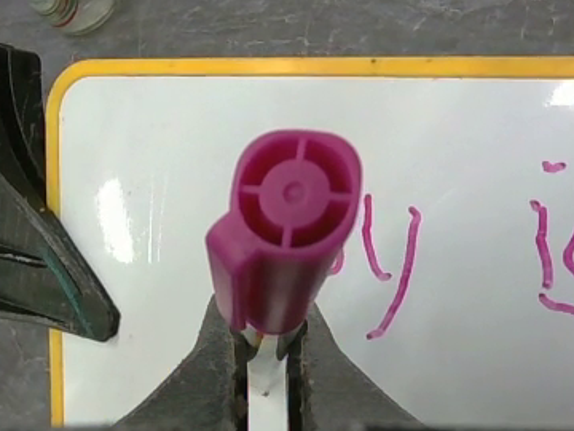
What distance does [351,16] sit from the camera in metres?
0.415

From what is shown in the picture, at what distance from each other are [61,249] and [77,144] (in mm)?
39

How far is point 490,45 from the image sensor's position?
14.42 inches

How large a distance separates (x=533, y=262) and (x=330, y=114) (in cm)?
7.3

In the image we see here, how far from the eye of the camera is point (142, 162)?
22.0cm

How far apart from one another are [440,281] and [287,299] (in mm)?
112

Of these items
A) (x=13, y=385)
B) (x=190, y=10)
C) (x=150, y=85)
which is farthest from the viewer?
(x=190, y=10)

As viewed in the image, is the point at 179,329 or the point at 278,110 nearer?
the point at 278,110

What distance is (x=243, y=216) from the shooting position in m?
0.063

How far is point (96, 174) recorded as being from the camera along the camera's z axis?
0.229 meters

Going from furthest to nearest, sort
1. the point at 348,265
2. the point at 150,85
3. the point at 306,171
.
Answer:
the point at 150,85
the point at 348,265
the point at 306,171

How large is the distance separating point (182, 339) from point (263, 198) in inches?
6.69

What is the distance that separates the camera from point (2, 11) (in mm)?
561

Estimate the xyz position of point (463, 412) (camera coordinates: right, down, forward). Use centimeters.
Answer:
(5.2, 5.9, 18.3)

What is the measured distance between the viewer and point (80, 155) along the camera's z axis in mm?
231

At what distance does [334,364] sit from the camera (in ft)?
0.337

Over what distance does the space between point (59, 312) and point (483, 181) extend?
0.158m

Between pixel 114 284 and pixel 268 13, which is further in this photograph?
pixel 268 13

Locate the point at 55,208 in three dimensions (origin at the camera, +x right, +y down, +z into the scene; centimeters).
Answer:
(-8.9, -0.3, 23.8)

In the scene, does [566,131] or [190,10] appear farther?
[190,10]

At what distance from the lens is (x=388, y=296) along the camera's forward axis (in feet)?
0.622

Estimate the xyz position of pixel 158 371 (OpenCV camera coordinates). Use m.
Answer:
(-0.047, 0.057, 0.226)

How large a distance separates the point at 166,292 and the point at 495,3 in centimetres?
28.0
